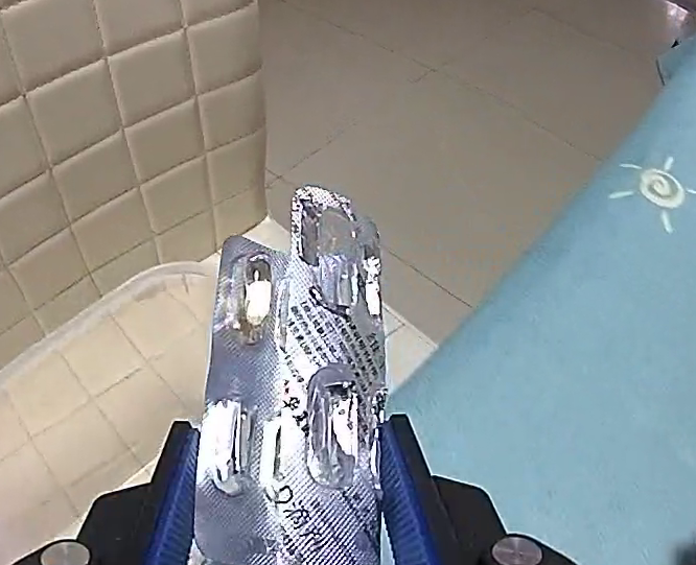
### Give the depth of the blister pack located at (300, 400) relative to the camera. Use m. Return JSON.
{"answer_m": 0.117}

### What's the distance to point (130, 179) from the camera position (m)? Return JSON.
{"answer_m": 0.488}

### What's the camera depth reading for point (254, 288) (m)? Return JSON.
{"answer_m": 0.132}

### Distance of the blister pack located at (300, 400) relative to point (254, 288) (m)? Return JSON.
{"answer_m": 0.028}

